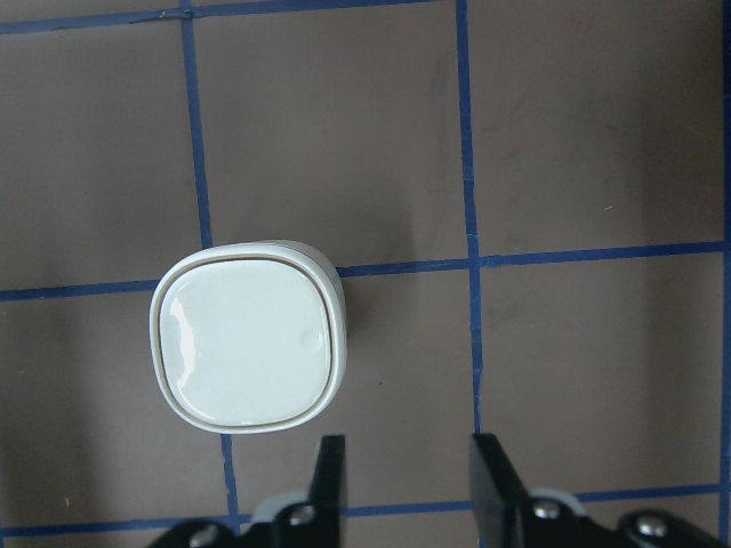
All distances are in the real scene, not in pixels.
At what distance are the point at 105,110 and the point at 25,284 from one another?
17.7 centimetres

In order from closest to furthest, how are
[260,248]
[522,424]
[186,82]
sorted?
1. [260,248]
2. [186,82]
3. [522,424]

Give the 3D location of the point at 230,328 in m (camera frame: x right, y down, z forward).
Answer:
(-0.095, 0.038, 0.351)

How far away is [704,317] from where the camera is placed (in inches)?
19.20

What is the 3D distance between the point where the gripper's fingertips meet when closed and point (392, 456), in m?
0.364

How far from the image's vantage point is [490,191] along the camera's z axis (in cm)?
47.4

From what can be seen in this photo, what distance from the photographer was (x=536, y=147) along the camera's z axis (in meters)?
0.469

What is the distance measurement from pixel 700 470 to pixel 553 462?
14.4 centimetres

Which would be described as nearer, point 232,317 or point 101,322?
point 232,317

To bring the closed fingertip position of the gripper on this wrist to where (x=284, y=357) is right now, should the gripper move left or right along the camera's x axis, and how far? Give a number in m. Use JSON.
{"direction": "left", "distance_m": 0.070}

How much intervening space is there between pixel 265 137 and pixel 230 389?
0.743ft

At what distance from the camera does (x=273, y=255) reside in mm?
343

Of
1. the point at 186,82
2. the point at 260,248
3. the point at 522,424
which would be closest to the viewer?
the point at 260,248

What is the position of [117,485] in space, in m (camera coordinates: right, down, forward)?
(-0.248, 0.209, 0.511)

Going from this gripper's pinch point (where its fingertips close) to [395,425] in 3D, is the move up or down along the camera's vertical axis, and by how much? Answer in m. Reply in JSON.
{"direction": "down", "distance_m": 0.087}

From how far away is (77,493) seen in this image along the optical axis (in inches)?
20.15

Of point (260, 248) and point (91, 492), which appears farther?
point (91, 492)

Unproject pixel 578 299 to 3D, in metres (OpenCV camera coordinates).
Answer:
(0.190, 0.027, 0.486)

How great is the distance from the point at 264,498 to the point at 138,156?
0.341m

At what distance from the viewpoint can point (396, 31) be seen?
0.456 meters

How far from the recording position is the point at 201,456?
0.507 meters

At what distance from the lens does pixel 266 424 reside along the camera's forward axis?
36.2cm

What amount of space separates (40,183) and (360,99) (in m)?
0.295

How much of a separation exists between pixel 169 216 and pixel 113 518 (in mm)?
304

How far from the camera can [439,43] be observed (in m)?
0.458

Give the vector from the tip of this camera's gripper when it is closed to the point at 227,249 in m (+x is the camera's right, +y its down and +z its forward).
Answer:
(-0.105, -0.074, 0.184)

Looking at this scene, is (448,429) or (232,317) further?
(448,429)
